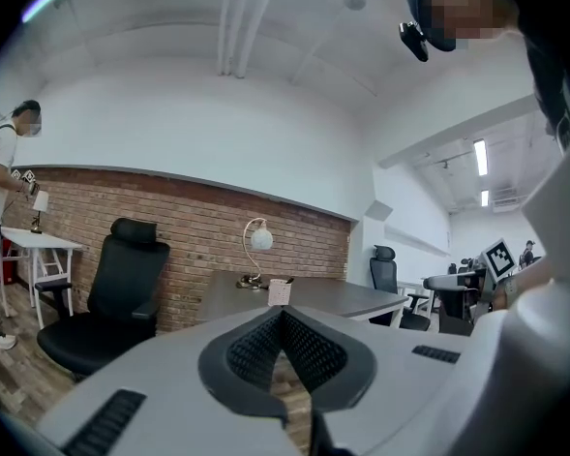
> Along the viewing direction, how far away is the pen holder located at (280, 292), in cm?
Looks like 52.3cm.
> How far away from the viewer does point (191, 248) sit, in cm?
That's 100.1cm.
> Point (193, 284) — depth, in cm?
Approximately 97.1cm.
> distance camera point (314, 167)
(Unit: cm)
I'd estimate 139.3cm.
